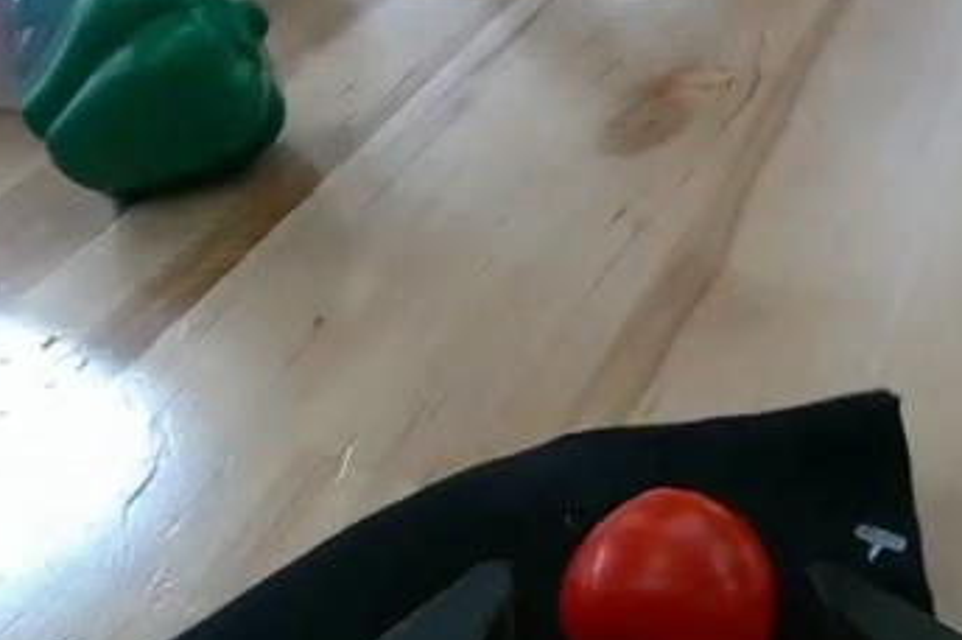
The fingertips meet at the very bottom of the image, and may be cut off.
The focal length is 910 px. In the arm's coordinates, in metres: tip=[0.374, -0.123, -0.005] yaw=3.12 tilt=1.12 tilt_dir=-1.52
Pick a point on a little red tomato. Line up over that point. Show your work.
Little red tomato: pixel (669, 605)
Spot straight below the gripper: (671, 611)
Gap right in the picture ≈ 0.000 m
Gap up in the picture ≈ -0.010 m
Picture right, in the arm's axes = (cos(yaw), sin(yaw)) = (cos(3.12), sin(3.12)) = (-1.000, 0.022)
Picture up, in the arm's axes = (-sin(yaw), cos(yaw)) = (-0.022, -1.000)
Move = gap right × picture right + gap up × picture up = 0.000 × (-1.000, 0.022) + (-0.010) × (-0.022, -1.000) = (0.000, 0.010) m
Target = tip + move = (0.374, -0.123) + (0.000, 0.010) = (0.374, -0.113) m
Distance to move = √(0.000² + 0.010²) = 0.010 m
Lined up already (within 0.02 m)? 0.010 < 0.02, so yes
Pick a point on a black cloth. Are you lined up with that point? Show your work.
Black cloth: pixel (387, 571)
Spot straight below the gripper: (671, 611)
Gap right in the picture ≈ -0.037 m
Gap up in the picture ≈ 0.008 m
Picture right, in the arm's axes = (cos(yaw), sin(yaw)) = (cos(3.12), sin(3.12)) = (-1.000, 0.022)
Picture up, in the arm's axes = (-sin(yaw), cos(yaw)) = (-0.022, -1.000)
Move = gap right × picture right + gap up × picture up = -0.037 × (-1.000, 0.022) + 0.008 × (-0.022, -1.000) = (0.037, -0.009) m
Target = tip + move = (0.374, -0.123) + (0.037, -0.009) = (0.411, -0.132) m
Distance to move = √(0.037² + (-0.009)²) = 0.038 m
Lined up (within 0.02 m)? 0.038 ≥ 0.02, so no
